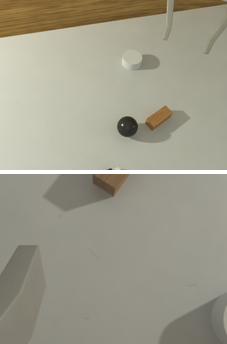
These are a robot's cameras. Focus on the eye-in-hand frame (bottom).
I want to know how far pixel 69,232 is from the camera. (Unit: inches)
9.8 inches

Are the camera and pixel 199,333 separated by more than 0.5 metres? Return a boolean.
false

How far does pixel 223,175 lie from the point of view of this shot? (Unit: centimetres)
26.4 centimetres

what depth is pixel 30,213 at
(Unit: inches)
9.8 inches

